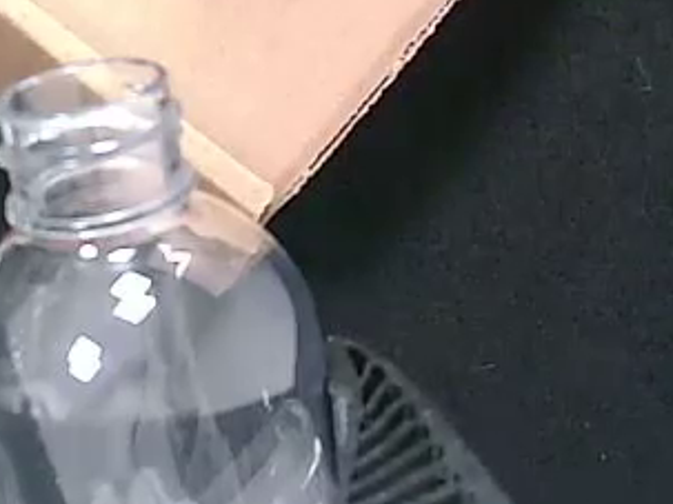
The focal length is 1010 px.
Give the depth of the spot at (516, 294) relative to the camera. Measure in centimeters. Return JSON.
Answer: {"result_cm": 26.2}
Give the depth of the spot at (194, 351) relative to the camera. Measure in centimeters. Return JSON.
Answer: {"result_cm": 11.1}
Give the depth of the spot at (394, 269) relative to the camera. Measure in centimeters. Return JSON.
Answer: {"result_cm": 25.6}
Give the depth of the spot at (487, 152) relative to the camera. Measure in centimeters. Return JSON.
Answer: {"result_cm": 27.1}
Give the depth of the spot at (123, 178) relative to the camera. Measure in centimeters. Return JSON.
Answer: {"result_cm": 11.1}
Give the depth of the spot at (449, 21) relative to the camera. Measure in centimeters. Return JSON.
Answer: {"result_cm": 27.9}
